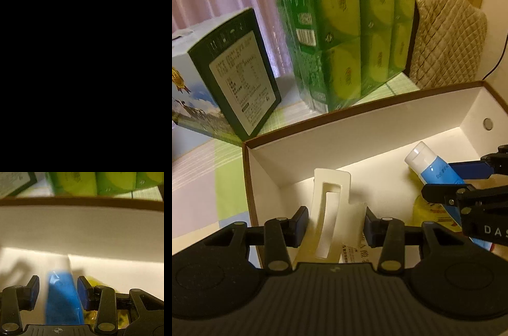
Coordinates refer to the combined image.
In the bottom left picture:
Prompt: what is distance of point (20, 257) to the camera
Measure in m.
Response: About 0.259 m

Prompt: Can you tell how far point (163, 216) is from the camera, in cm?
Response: About 14.5 cm

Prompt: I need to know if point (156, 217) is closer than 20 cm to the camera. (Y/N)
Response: Y

